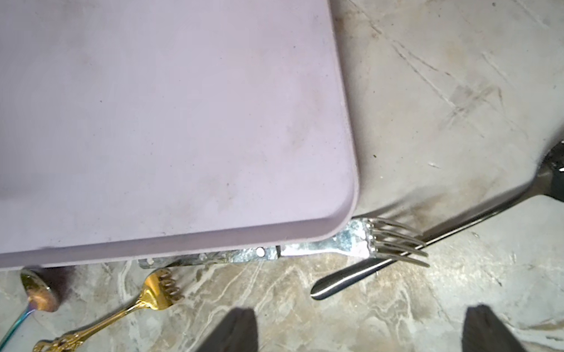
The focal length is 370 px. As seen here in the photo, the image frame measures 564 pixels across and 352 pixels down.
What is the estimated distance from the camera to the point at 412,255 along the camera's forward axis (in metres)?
0.23

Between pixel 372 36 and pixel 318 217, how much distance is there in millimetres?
113

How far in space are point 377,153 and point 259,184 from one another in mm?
83

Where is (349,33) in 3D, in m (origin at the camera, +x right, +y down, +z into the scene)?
(0.041, -0.081, 0.217)

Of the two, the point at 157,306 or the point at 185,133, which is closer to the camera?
the point at 185,133

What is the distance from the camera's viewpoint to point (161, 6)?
10.44 inches

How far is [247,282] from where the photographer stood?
289 mm

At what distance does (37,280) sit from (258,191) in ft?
0.66

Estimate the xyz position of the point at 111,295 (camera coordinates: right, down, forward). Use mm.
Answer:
(-127, 83, 347)

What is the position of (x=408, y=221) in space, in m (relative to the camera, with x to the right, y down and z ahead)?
(0.079, 0.026, 0.228)

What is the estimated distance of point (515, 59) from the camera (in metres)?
0.18

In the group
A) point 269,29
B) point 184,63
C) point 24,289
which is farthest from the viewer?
point 24,289

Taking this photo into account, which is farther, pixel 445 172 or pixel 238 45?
pixel 238 45

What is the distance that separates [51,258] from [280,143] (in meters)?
0.21

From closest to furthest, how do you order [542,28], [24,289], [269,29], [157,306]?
[542,28], [269,29], [157,306], [24,289]

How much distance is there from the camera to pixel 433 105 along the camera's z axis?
0.673ft

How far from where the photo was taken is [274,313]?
28.5 cm

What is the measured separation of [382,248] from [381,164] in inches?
1.98

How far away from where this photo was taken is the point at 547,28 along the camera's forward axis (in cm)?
16.9

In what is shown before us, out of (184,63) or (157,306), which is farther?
(157,306)

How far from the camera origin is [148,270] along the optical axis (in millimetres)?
325

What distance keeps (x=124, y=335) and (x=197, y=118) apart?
18.0cm

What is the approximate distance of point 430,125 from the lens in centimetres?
20.9
